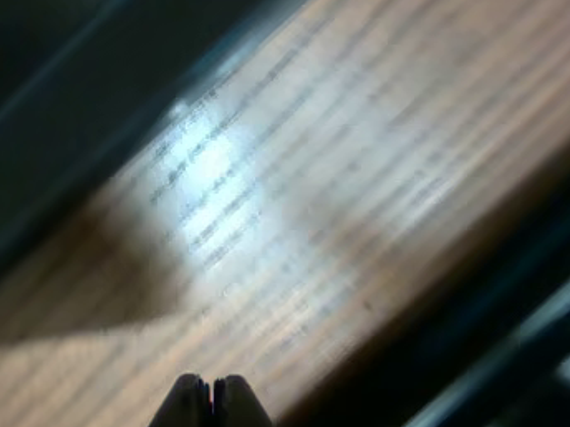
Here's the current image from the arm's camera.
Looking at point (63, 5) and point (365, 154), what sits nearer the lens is point (63, 5).
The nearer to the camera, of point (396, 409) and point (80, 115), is point (80, 115).
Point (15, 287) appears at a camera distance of 87 mm.
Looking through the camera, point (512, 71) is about 111 mm away.
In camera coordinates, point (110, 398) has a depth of 108 mm.
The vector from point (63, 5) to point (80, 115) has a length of 16 mm.
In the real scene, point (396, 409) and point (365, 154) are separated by 61 mm, point to point.
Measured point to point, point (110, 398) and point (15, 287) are 35 mm apart.
